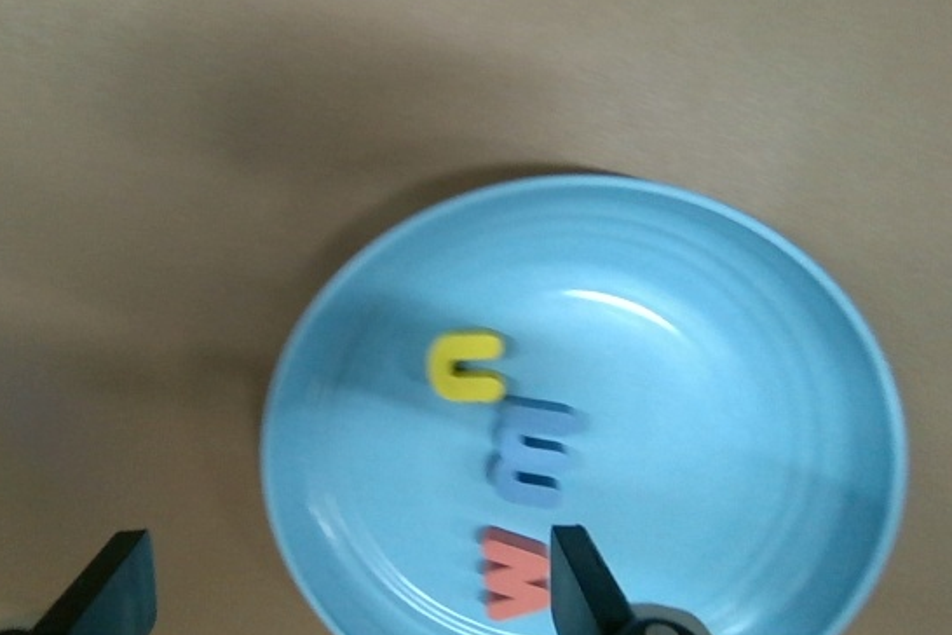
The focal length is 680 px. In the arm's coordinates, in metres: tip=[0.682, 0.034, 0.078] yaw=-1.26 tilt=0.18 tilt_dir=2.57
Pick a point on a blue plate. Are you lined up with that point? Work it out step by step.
Blue plate: at (733, 445)
Spot straight below the gripper: (395, 411)
Gap right in the image ≈ 0.114 m
Gap up in the image ≈ -0.008 m
Image right, in the arm's axes = (cos(yaw), sin(yaw)) = (cos(-1.26), sin(-1.26)) = (0.306, -0.952)
Image up, in the arm's axes = (-sin(yaw), cos(yaw)) = (0.952, 0.306)
Move = gap right · image right + gap up · image up = 0.114 · (0.306, -0.952) + (-0.008) · (0.952, 0.306) = (0.027, -0.111) m
Target = tip + move = (0.682, 0.034) + (0.027, -0.111) = (0.709, -0.077) m
Distance to move = √(0.027² + (-0.111)²) = 0.114 m
Lined up (within 0.02 m)? 0.114 ≥ 0.02, so no
